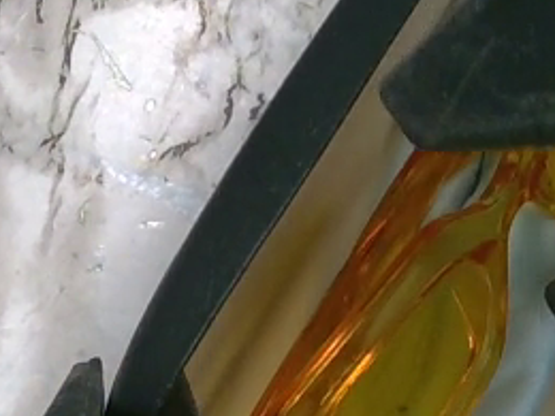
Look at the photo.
camera to the spot at (1, 105) distance pls
Use cm. Digits only.
Answer:
19.6
If I drew a straight line from the spot at (80, 188) to the spot at (114, 393), how long would it be? Use cm. Digits only.
Answer:
9.1
depth from camera for the spot at (252, 80)
Use cm. Digits only.
Answer:
20.5
